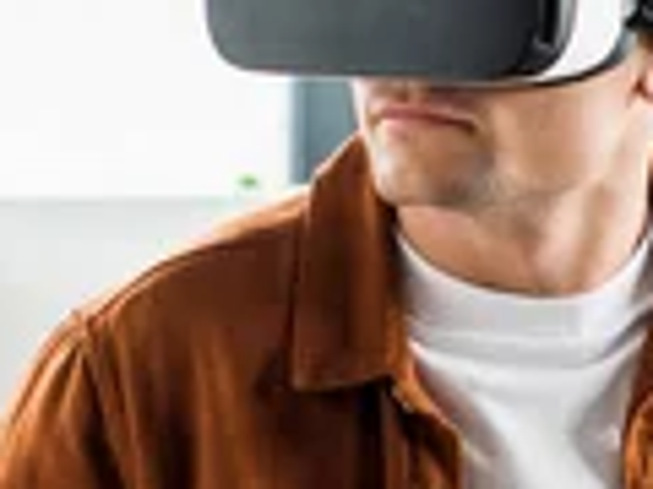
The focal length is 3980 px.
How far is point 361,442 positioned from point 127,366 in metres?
0.11

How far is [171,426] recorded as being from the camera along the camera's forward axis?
1.73 meters

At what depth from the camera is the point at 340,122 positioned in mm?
4406

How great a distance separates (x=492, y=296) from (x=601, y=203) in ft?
0.21

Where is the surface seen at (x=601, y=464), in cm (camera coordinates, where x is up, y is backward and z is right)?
(-10, -177, 12)

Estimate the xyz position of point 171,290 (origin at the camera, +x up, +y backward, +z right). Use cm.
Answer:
(-2, -174, -7)

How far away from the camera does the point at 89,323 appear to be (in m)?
1.73

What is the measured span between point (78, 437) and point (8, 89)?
2599mm

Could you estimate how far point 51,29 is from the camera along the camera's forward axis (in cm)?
429

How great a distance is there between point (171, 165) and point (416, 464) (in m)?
2.64

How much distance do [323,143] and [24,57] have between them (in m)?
0.35

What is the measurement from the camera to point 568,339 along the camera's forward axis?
179 centimetres

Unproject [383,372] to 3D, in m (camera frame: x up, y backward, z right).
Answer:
(-0.06, -1.73, 0.02)

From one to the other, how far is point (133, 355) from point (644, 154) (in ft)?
0.83

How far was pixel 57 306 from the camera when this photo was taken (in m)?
2.90

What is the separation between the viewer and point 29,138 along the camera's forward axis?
4308 millimetres

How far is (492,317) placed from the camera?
179 centimetres

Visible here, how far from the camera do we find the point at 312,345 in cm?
174
